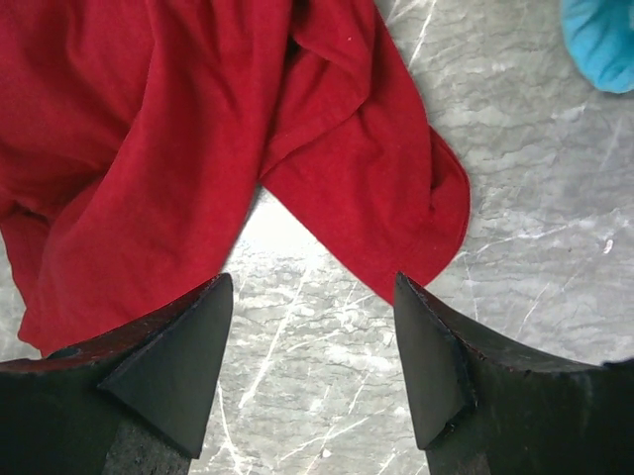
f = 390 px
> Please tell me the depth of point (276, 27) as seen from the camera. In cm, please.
I'd estimate 19.8 centimetres.
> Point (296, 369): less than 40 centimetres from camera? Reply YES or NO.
YES
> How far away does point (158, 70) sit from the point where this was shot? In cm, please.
It's about 20.5 centimetres away.
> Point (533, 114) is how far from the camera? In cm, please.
That's 22.1 centimetres.
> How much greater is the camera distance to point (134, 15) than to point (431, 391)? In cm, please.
Roughly 13.5 centimetres farther from the camera.
